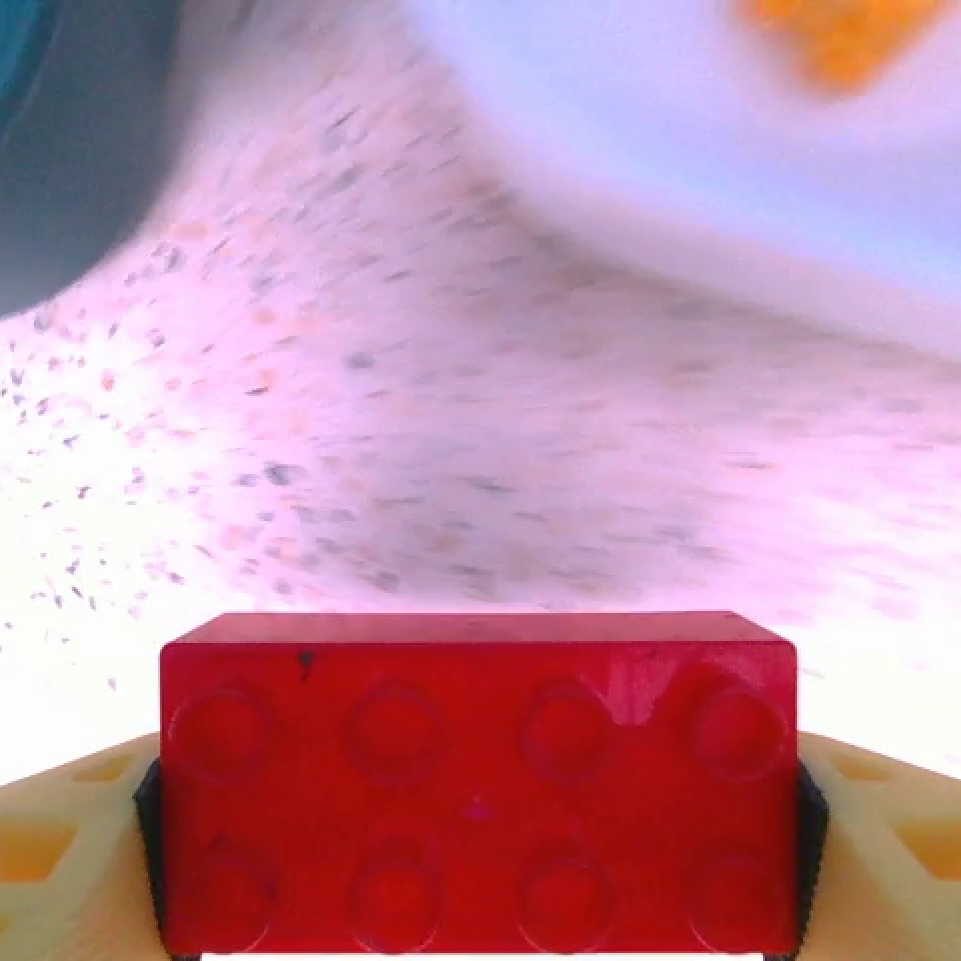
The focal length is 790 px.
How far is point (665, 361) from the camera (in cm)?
15.0
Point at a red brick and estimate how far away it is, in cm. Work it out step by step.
Location: (479, 741)
Opposite edges: (163, 783), (795, 783)
Size in the image = 795 - 163 = 632 px
Physical size: about 6.0 cm
Distance = focal length * physical size / size in the image = 790 * 6.0 / 632 = 7.5 cm
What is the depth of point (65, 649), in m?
0.149
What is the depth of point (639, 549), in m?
0.151
